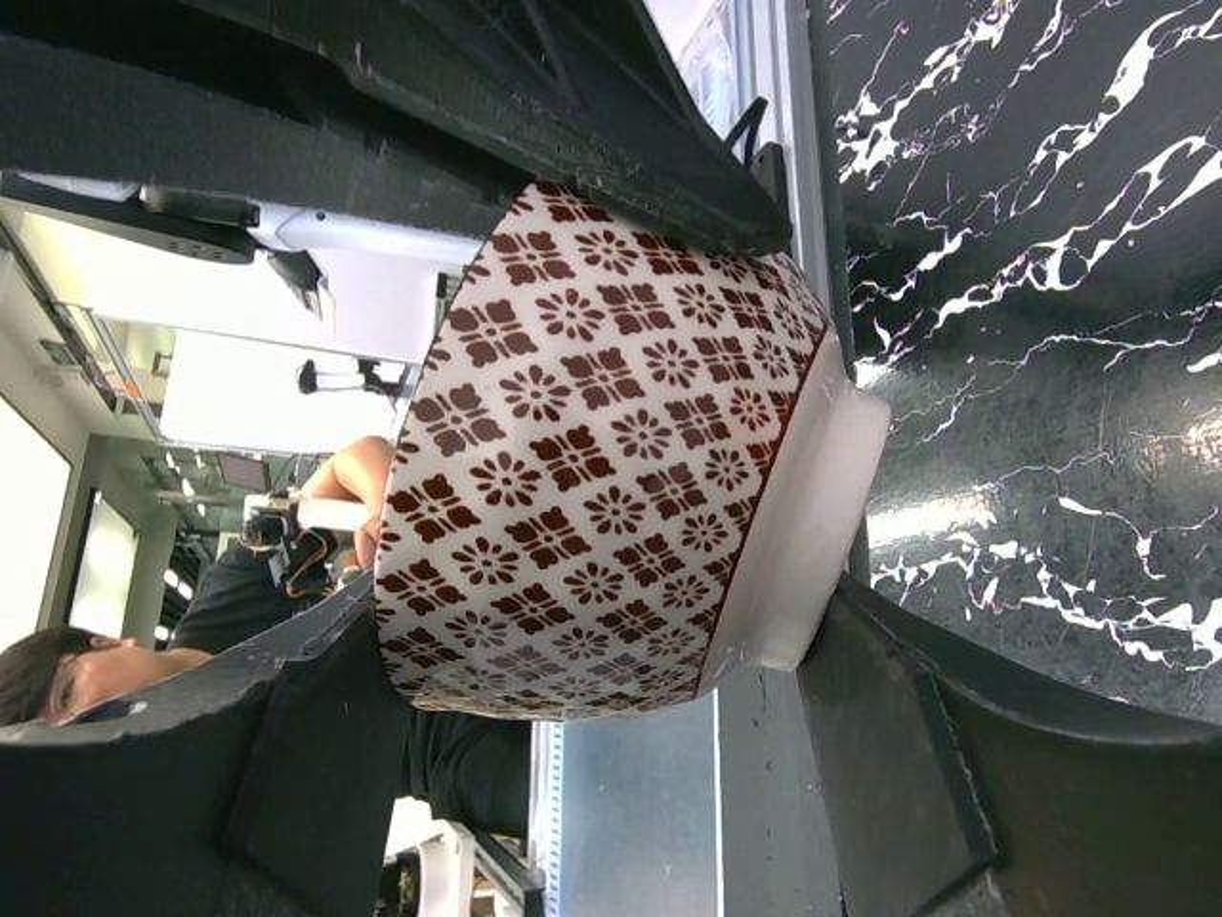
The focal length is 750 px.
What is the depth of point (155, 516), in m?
5.297
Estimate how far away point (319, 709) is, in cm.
9.1
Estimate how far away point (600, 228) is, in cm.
10.6
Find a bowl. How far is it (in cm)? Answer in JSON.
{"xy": [638, 449], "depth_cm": 10.1}
